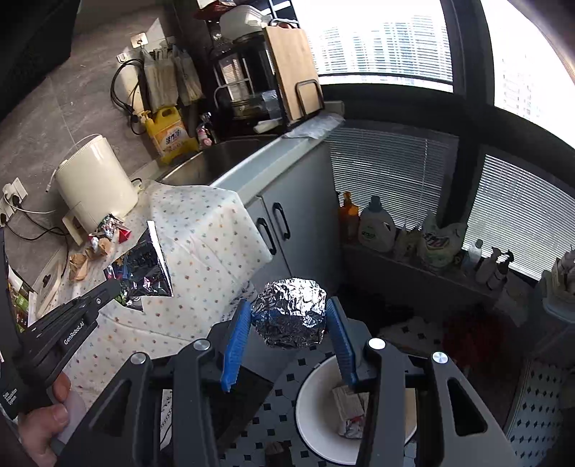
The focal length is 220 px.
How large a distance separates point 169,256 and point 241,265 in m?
0.163

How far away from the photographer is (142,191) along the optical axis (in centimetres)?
58.3

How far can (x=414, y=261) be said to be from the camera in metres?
0.811

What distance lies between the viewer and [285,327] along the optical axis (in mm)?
108

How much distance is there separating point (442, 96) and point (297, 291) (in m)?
0.727

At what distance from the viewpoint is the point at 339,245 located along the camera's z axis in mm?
968

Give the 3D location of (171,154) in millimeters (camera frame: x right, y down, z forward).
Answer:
(-449, -359, 724)

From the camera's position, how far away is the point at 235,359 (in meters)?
0.077

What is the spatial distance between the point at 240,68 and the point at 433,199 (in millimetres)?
935

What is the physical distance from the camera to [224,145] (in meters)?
0.718

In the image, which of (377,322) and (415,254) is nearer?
(415,254)

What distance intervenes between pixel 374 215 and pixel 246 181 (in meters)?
0.572

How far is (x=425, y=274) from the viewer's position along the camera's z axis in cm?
78.6

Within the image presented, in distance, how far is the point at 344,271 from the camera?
112.9 cm

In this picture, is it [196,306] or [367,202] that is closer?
[196,306]

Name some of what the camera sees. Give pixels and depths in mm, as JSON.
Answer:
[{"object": "low ledge", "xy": [383, 267], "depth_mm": 932}, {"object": "crumpled foil ball", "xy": [291, 313], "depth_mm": 106}, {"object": "white bin", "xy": [320, 406], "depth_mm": 443}]

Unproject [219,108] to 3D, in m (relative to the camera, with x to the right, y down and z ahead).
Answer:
(-0.257, -0.520, 0.689)

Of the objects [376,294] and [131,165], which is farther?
[376,294]
